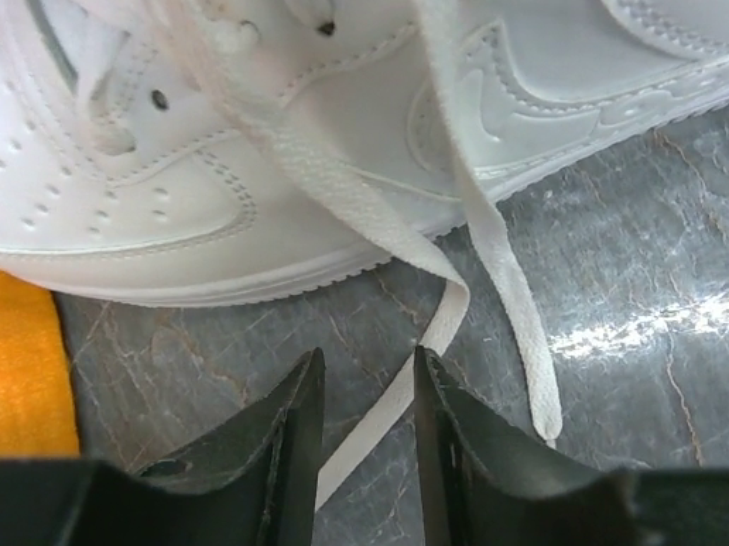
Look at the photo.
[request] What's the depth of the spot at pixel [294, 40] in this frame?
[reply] Around 8.3 centimeters
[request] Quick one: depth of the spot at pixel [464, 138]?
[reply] Around 9.5 centimeters
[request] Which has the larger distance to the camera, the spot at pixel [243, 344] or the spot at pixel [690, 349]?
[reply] The spot at pixel [243, 344]
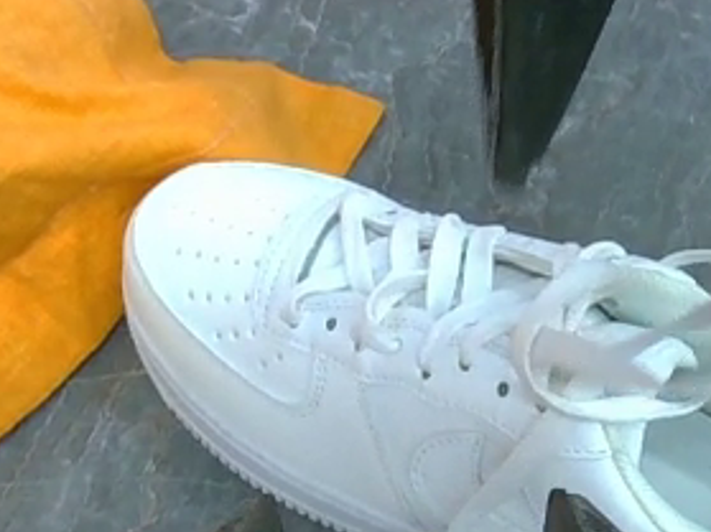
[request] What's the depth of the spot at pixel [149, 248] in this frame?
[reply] Around 33.8 centimeters
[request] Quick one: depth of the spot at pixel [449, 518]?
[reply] Around 28.0 centimeters
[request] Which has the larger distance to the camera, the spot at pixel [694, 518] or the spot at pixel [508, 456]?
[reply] The spot at pixel [694, 518]
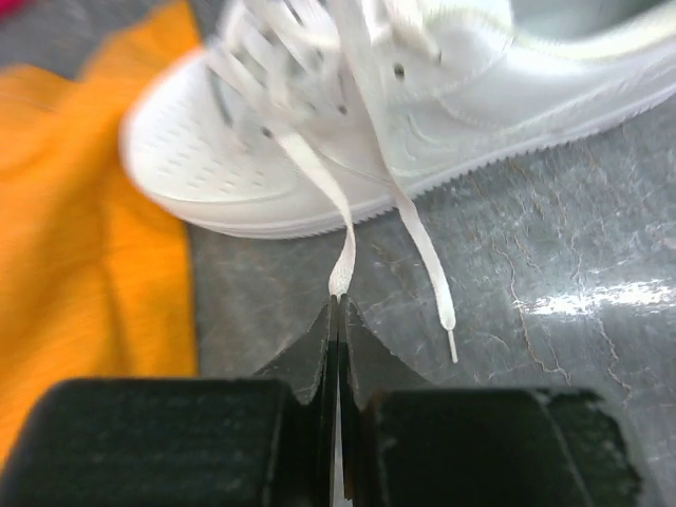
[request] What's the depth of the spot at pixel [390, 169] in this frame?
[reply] Around 16.8 centimeters
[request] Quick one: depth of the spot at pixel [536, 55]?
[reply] Around 11.7 centimeters
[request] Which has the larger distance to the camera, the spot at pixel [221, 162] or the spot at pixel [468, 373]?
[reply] The spot at pixel [468, 373]
